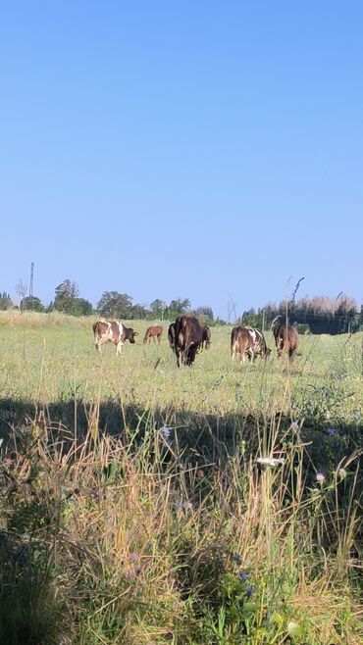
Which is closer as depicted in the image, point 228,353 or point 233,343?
point 233,343

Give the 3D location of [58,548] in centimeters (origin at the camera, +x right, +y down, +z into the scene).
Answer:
(-63, 116, 432)

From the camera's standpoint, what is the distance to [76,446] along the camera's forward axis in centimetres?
596

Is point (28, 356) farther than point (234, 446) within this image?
Yes

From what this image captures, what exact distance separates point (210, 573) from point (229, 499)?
60 centimetres

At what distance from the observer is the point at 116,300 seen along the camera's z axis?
7984 millimetres

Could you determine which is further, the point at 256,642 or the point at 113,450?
the point at 113,450

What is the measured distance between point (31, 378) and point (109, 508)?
789cm

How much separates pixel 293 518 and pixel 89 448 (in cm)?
156

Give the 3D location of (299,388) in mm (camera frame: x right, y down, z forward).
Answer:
(1285, 720, 9188)

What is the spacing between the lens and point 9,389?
10758mm

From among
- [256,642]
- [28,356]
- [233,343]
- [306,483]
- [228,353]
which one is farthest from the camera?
[228,353]

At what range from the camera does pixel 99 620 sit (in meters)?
3.90

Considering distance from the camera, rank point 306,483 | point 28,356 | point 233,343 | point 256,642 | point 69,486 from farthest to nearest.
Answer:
point 233,343 > point 28,356 > point 306,483 > point 69,486 > point 256,642

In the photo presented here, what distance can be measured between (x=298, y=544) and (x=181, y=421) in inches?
127

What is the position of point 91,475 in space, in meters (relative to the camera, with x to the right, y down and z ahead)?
(-0.54, 0.93, 5.13)

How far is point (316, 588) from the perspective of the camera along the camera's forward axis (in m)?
4.27

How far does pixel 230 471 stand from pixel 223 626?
62.2 inches

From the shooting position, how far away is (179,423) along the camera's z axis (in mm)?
7438

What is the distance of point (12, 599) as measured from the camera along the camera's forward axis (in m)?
3.91

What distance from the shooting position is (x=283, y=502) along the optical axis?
527cm

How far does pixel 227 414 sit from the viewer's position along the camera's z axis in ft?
26.2

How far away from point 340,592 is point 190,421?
3.36 m
